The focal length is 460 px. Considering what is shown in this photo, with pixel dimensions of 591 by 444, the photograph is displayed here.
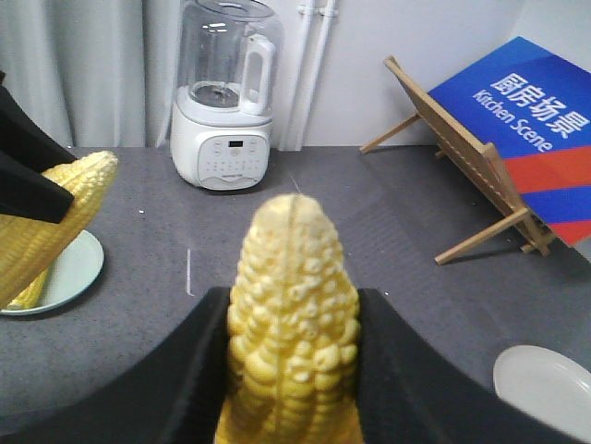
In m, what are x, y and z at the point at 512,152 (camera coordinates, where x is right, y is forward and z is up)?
(0.445, 0.933, 0.116)

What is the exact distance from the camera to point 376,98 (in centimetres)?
116.5

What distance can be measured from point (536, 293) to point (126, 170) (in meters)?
0.859

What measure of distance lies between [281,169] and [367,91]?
0.982 ft

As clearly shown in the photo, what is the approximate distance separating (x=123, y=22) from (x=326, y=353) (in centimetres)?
93.5

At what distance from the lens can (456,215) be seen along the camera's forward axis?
105.6 centimetres

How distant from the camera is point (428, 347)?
0.294ft

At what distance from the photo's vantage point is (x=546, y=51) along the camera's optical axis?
3.513ft

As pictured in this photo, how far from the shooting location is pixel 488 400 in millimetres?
75

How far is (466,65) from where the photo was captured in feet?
3.895

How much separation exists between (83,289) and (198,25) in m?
0.510

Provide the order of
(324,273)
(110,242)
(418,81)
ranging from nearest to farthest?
(324,273)
(110,242)
(418,81)

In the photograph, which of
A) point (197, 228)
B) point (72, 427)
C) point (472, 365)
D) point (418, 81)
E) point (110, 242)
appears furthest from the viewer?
point (418, 81)

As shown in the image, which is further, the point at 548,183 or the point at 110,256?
the point at 548,183

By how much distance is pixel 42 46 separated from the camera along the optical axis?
0.867 meters

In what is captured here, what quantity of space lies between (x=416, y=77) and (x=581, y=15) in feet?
1.202

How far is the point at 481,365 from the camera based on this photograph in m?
0.729

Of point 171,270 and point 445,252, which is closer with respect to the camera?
point 171,270

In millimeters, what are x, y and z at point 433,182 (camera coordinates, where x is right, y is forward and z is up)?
(354, 1160, 67)

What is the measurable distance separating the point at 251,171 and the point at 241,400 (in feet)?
2.803

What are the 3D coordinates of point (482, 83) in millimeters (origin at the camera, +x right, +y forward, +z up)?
(454, 1106, 302)

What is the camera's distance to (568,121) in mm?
911

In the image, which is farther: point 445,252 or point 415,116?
point 415,116
